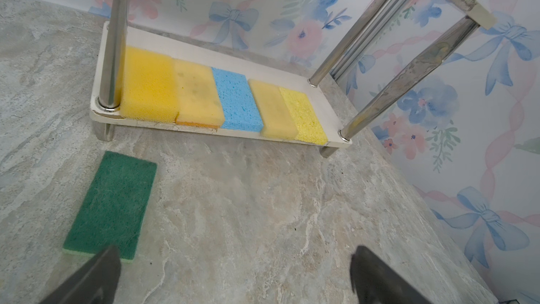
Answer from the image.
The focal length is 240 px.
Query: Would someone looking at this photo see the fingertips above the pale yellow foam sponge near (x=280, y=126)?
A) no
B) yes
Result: A) no
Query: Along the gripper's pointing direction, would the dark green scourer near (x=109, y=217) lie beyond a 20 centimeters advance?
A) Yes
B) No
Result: B) No
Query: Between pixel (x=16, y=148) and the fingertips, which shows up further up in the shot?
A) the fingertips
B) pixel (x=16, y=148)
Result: B) pixel (x=16, y=148)
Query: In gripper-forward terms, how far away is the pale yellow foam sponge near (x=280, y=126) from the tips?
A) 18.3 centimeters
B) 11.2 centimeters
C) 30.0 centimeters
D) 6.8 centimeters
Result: C) 30.0 centimeters
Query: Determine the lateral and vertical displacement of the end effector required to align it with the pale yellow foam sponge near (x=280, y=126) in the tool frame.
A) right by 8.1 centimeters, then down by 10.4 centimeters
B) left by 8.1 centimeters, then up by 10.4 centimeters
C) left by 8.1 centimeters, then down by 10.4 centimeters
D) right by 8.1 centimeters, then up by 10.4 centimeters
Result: A) right by 8.1 centimeters, then down by 10.4 centimeters
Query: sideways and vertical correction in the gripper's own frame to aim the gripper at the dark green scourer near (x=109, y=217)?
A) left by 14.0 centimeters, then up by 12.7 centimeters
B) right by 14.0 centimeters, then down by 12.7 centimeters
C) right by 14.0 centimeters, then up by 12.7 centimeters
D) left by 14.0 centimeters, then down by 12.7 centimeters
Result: D) left by 14.0 centimeters, then down by 12.7 centimeters
